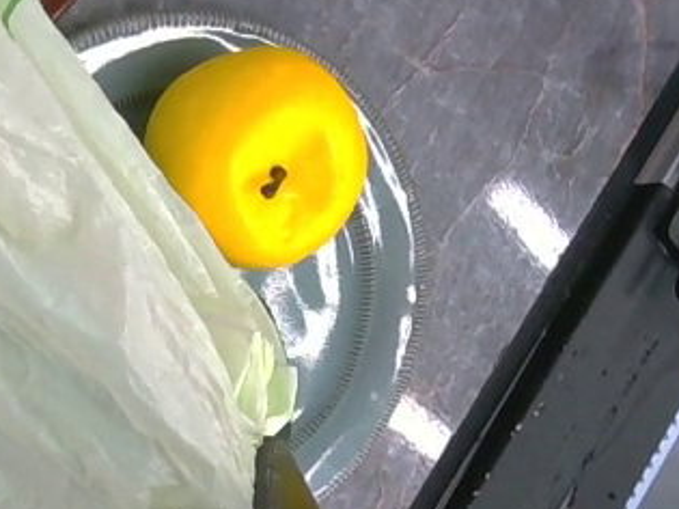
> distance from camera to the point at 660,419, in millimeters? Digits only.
539
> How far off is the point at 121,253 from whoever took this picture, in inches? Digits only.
4.8
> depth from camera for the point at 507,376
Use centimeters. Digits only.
47.5
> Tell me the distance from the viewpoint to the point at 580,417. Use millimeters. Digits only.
499
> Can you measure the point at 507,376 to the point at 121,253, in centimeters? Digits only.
38.0
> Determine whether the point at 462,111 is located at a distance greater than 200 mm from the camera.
yes
